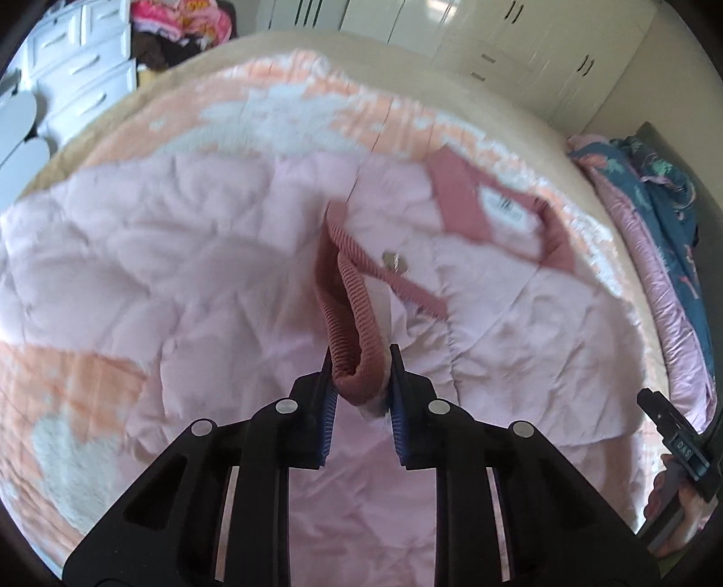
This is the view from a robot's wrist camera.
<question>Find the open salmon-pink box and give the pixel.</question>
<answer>no open salmon-pink box visible</answer>
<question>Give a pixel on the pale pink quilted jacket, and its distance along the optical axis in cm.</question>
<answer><203, 252>, 16 cm</answer>
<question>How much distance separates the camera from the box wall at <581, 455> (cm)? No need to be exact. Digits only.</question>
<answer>not in frame</answer>
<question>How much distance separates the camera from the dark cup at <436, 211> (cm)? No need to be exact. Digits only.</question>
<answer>not visible</answer>
